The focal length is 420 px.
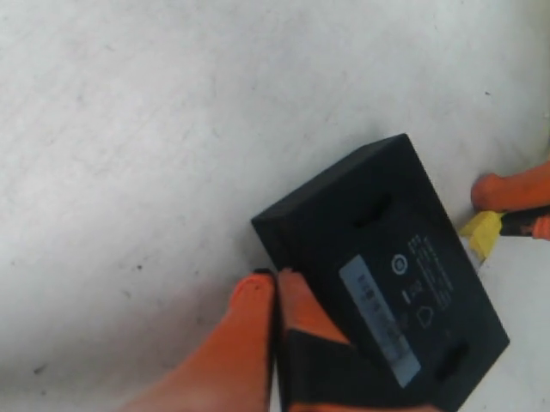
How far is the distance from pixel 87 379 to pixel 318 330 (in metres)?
0.06

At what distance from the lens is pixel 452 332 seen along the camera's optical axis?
12.7 centimetres

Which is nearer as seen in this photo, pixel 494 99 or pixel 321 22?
pixel 321 22

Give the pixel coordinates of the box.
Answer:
(386, 258)

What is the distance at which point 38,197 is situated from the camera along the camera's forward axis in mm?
104

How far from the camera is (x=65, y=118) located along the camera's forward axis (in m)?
0.11

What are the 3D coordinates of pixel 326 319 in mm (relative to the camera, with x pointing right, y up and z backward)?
(11, -28, -89)

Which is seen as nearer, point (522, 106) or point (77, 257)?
point (77, 257)

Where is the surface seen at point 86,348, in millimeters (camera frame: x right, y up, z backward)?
(-46, -40, -105)

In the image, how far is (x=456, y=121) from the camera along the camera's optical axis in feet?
0.58

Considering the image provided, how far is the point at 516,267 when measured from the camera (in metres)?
0.18

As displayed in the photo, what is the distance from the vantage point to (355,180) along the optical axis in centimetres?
11.8

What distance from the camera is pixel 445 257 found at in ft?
0.42

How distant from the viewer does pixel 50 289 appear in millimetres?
103

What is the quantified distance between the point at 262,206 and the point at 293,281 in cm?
3.2

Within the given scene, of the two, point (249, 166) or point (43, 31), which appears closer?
point (43, 31)

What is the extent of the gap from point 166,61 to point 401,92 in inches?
3.61

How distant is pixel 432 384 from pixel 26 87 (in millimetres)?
134
